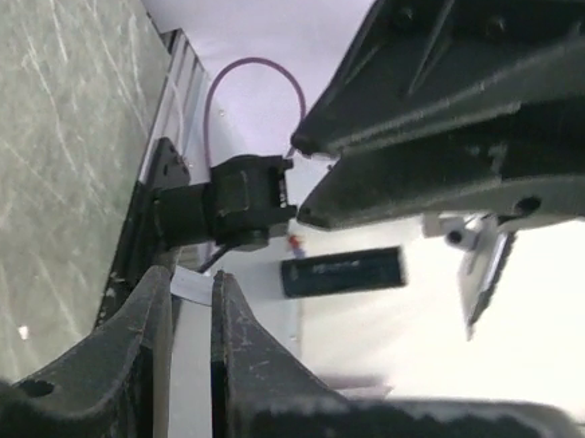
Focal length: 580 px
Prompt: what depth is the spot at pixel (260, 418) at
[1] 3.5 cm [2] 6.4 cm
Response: [1] 3.5 cm

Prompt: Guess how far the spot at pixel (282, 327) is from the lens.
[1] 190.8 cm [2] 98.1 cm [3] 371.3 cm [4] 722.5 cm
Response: [2] 98.1 cm

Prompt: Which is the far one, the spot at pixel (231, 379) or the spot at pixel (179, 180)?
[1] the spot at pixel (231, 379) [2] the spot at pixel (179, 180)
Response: [2] the spot at pixel (179, 180)

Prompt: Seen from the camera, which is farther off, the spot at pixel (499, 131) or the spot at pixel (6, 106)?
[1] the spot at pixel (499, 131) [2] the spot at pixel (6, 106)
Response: [2] the spot at pixel (6, 106)

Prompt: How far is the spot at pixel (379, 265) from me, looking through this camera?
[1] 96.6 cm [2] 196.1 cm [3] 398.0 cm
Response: [1] 96.6 cm

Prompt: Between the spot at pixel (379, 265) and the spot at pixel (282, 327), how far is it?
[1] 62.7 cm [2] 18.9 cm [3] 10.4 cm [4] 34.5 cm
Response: [2] 18.9 cm

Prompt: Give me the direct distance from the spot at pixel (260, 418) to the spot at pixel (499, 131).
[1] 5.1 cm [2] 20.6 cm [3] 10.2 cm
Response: [2] 20.6 cm

